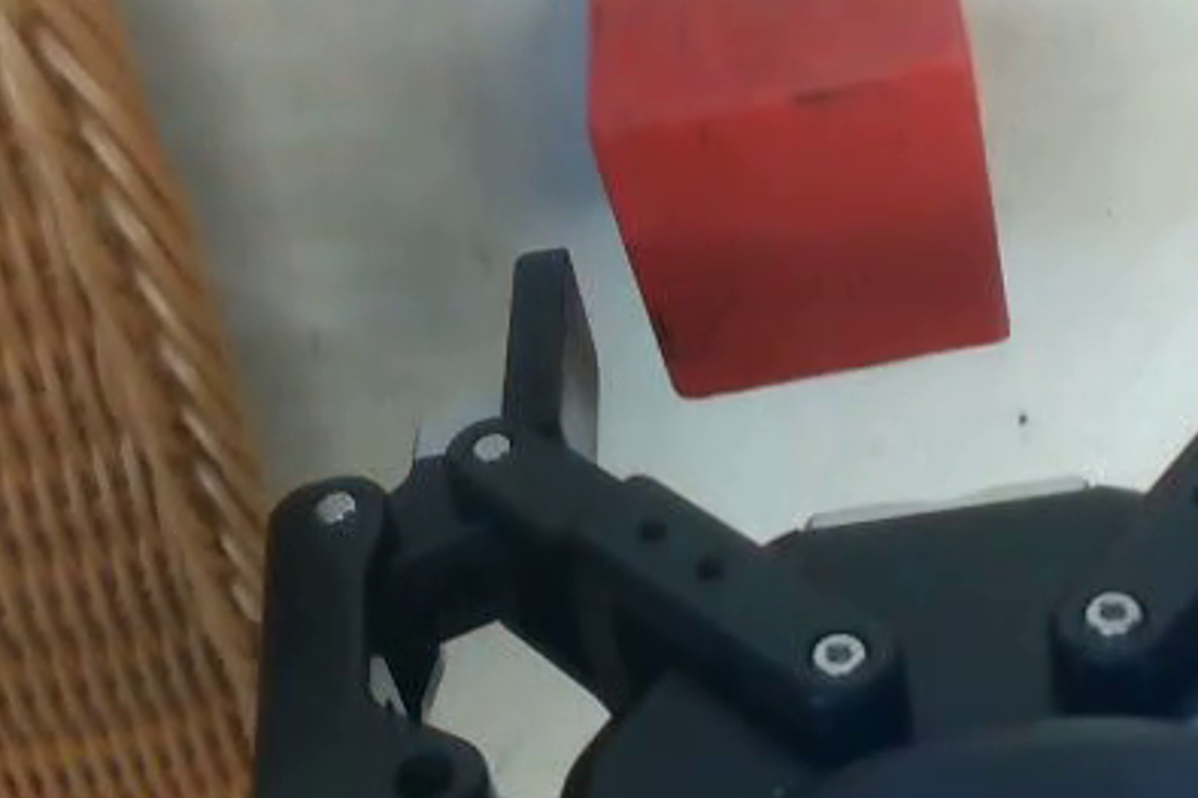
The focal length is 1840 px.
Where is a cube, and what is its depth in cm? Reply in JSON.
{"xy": [796, 128], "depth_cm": 23.4}
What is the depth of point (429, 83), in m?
0.285
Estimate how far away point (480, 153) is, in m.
0.294
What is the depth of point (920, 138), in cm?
23.5
